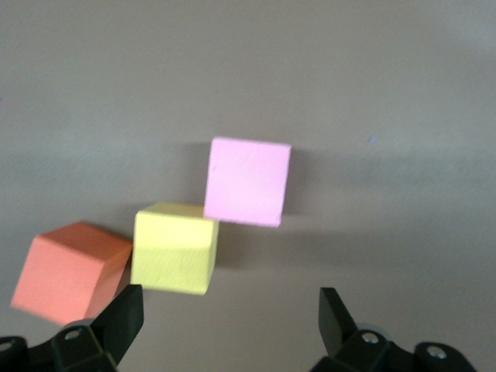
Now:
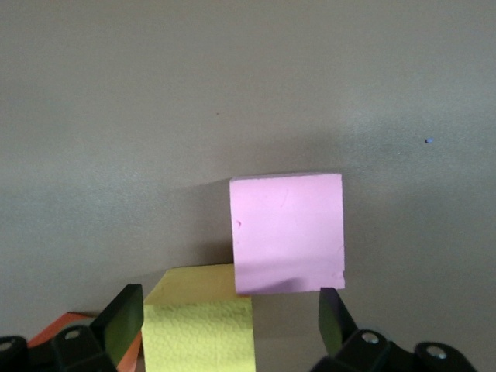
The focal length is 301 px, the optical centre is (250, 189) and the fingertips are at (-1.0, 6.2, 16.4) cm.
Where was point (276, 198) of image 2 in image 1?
[242, 156]
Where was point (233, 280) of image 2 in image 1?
[203, 208]
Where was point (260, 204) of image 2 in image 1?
[230, 159]
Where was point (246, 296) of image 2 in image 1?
[210, 218]
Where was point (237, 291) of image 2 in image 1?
[204, 215]
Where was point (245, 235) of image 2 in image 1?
[217, 177]
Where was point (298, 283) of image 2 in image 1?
[247, 216]
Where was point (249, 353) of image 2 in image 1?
[207, 259]
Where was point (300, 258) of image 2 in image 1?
[251, 199]
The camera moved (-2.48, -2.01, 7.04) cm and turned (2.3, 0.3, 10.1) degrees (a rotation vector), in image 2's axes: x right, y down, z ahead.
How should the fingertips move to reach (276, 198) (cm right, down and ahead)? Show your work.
Match in image 1: (242, 156)
Lens distortion: small
Corrected for the turn = (242, 156) rotated by (-2.3, -0.3, -10.1) degrees = (236, 170)
Disparity in x = 236 − 276 = -40 px
Pixels from centre = 236 − 250 = -14 px
Depth = (focal length × move right − pixels from centre × move ahead) / disparity = (301 × (-2.48) − (-14) × 7.04) / (-40) = (-746.48 − (-98.56)) / (-40) = -647.92 / (-40) = 16.2 cm
Right of the camera = (x − centre x) × depth / focal length = (276 − 250) × 16.2 / 301 = 1.4 cm
Down from the camera = (y − centre y) × depth / focal length = (198 − 189) × 16.2 / 301 = 0.5 cm
From the fingertips = (right, down, depth) − fingertips = (1.4, 0.5, 16.2) − (-1.0, 6.2, 16.4) = (2.4, -5.7, -0.2) cm
If I closed now, would that point be between the fingertips? no
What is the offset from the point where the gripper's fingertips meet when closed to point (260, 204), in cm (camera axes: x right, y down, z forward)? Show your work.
Match in image 1: (230, 159)
Lens distortion: small
Corrected for the turn = (230, 159) rotated by (-2.3, -0.3, -10.1) degrees = (225, 175)
Disparity in x = 225 − 260 = -35 px
Pixels from centre = 225 − 250 = -25 px
Depth = (focal length × move right − pixels from centre × move ahead) / disparity = (301 × (-2.48) − (-25) × 7.04) / (-35) = (-746.48 − (-176)) / (-35) = -570.48 / (-35) = 16.3 cm
Right of the camera = (x − centre x) × depth / focal length = (260 − 250) × 16.3 / 301 = 0.5 cm
Down from the camera = (y − centre y) × depth / focal length = (204 − 189) × 16.3 / 301 = 0.8 cm
From the fingertips = (right, down, depth) − fingertips = (0.5, 0.8, 16.3) − (-1.0, 6.2, 16.4) = (1.5, -5.4, -0.1) cm
If I closed now, would that point be between the fingertips? no
